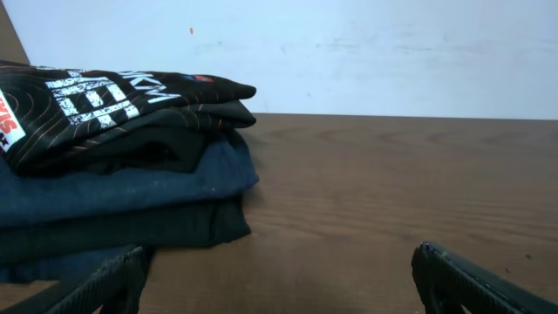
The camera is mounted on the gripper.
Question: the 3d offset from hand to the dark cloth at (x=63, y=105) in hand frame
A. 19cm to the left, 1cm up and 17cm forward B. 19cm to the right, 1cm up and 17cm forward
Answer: A. 19cm to the left, 1cm up and 17cm forward

